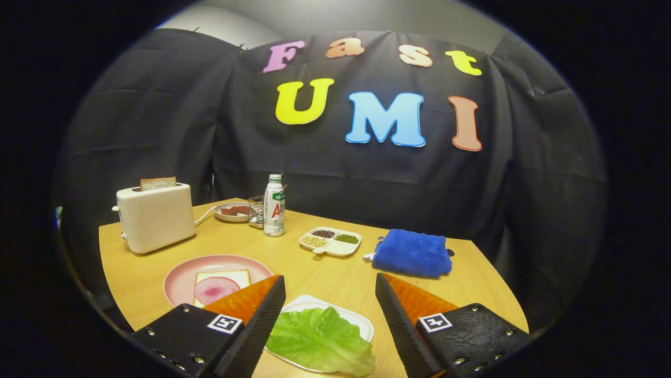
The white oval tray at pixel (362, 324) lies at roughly 19.3 cm from the camera.
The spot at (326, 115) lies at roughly 78.5 cm from the camera.
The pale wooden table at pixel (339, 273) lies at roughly 35.6 cm from the camera.
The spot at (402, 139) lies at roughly 70.2 cm from the camera.
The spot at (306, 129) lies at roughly 81.5 cm from the camera.
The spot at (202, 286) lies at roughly 20.0 cm from the camera.
